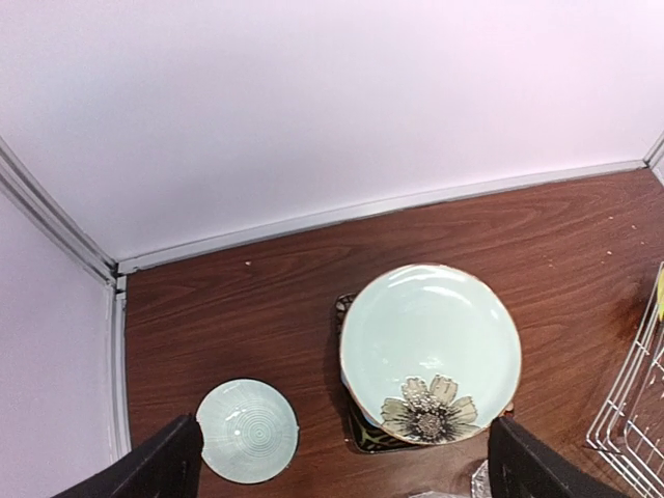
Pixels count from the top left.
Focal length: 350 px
- Quick one: depth of the spot at (232, 269)? Measure in millimeters.
- approx. 473 millimeters
- What distance is there between the spot at (165, 280) and the spot at (75, 303)? Measure in millimeters.
- approx. 141 millimeters
- Which has the larger depth value, the spot at (75, 303) or the spot at (475, 398)?
- the spot at (75, 303)
- Now find how far the spot at (610, 320) is from the spot at (352, 446). Measure in millimeters.
- approx. 416 millimeters
